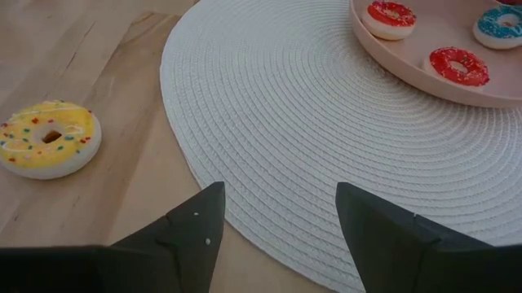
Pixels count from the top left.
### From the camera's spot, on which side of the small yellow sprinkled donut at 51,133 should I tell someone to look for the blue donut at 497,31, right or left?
right

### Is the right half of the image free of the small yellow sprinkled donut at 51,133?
yes

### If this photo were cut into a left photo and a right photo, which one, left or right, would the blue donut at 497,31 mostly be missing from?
left

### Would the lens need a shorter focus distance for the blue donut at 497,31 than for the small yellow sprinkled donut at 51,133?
no

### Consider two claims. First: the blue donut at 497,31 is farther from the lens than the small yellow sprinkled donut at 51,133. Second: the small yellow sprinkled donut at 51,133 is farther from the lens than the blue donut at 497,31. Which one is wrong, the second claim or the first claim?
the second claim

